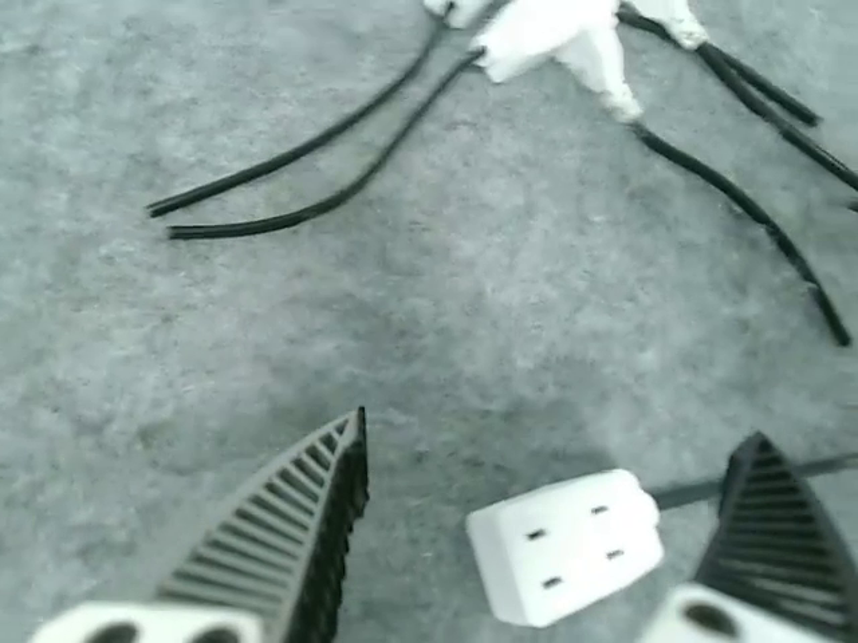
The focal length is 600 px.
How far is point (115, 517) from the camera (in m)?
0.150
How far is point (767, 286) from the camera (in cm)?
24.0
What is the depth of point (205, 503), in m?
0.157
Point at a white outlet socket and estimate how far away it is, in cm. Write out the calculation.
Position in the image: (565, 541)
Edges: (481, 578), (659, 517)
Size in pixels = √((659 - 481)² + (578 - 517)²) = 188 px
True size ≈ 5.3 cm
Depth = focal length × true size / size in pixels = 600 × 5.3 / 188 = 16.9 cm
